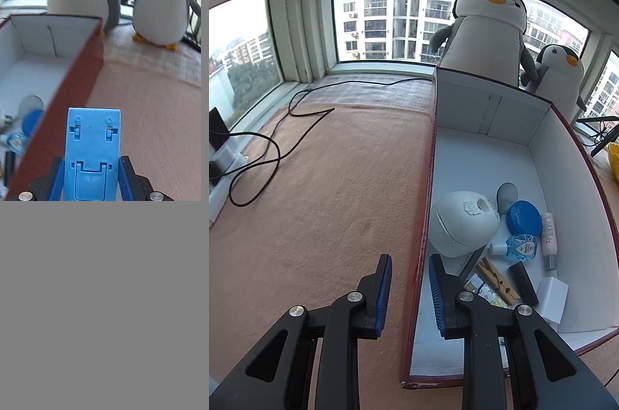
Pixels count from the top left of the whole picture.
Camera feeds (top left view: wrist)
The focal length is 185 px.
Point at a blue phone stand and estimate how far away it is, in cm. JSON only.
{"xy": [92, 160], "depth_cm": 11.0}
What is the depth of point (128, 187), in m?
0.086
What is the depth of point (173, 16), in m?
0.300
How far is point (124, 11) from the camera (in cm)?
44.0
